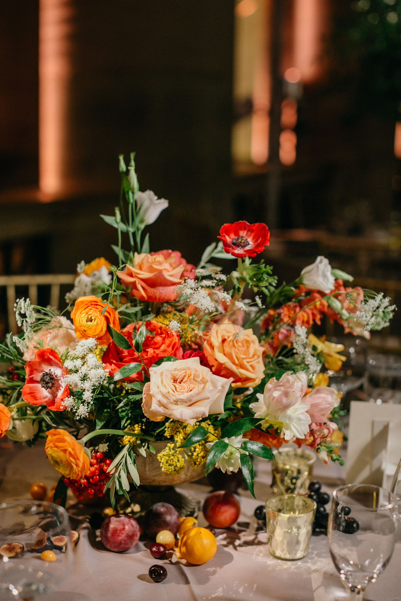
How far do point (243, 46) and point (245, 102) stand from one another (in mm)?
990

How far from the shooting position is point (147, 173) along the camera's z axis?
4.22 meters

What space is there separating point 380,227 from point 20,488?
203 inches

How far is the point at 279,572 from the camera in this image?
0.84 m

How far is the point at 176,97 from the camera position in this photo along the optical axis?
4313 millimetres

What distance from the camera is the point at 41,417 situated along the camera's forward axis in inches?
34.1

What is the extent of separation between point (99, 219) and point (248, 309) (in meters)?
2.86

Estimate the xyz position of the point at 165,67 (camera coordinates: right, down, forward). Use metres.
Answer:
(-0.27, -1.80, 4.20)

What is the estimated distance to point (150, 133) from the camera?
13.8 ft

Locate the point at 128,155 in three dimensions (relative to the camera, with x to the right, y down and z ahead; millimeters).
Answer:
(-548, -1106, 4142)

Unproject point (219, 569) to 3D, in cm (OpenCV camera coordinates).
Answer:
(3, 42, 84)

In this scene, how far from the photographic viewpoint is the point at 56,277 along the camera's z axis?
2.02m

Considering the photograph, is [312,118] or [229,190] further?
[312,118]

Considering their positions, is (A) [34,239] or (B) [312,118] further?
(B) [312,118]

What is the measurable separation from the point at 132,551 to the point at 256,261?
85 cm

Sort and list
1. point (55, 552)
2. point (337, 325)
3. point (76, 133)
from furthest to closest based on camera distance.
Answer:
point (76, 133) → point (337, 325) → point (55, 552)

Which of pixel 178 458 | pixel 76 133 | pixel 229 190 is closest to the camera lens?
pixel 178 458

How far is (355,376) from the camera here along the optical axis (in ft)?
4.12

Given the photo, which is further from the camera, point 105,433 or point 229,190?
point 229,190

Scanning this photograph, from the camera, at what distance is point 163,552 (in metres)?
0.85

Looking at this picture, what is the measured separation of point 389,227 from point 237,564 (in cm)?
515

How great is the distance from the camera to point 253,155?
26.2ft

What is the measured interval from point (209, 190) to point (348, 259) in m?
1.31
